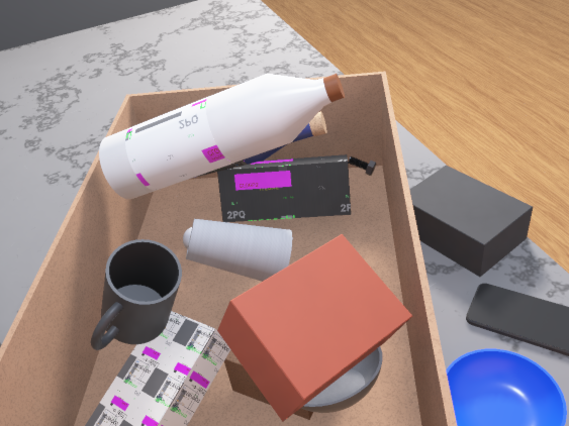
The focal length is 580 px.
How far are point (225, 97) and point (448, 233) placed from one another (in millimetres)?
338

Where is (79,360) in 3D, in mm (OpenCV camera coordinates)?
(-241, 174, 683)

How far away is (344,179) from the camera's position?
82.0 centimetres

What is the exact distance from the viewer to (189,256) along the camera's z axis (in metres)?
0.661

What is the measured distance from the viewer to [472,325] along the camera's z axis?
0.708 metres

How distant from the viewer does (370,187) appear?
0.930 meters

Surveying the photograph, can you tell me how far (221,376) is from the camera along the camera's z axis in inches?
27.14

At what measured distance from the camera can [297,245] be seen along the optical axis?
846 mm

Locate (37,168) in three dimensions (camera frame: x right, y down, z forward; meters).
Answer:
(-0.466, -0.085, 1.095)

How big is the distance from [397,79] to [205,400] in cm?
240.5

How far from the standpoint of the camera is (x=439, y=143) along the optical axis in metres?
2.372

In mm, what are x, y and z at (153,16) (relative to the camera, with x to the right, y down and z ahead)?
(-369, -552, 1633)

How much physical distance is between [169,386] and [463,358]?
31.6cm

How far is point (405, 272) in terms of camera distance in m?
0.683

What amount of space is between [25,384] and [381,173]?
0.611 m

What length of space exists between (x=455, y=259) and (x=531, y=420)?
0.778 ft

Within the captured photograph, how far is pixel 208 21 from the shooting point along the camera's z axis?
61.21 inches
